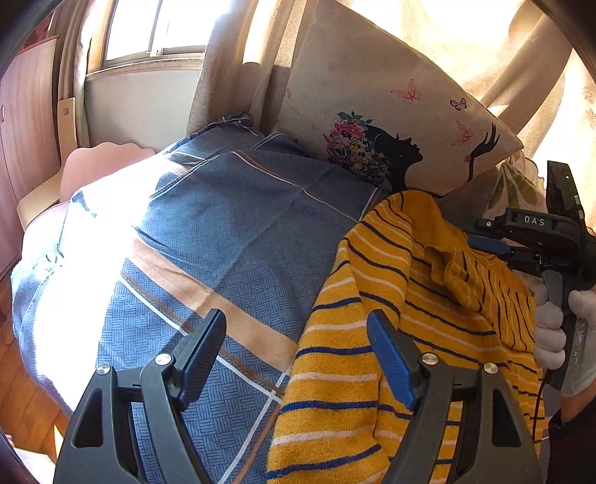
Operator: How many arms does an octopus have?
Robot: An octopus has eight arms.
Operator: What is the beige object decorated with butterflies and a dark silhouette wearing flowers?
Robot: A pillow
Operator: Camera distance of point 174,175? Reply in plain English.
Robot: Depth: 263 millimeters.
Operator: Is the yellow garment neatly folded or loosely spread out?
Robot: Loosely spread out
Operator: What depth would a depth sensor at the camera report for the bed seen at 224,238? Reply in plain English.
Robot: Roughly 222 millimeters from the viewpoint.
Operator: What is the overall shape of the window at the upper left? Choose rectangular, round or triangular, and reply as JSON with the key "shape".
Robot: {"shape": "rectangular"}
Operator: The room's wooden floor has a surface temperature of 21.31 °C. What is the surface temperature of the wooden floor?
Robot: The surface temperature of the wooden floor is 21.31 °C.
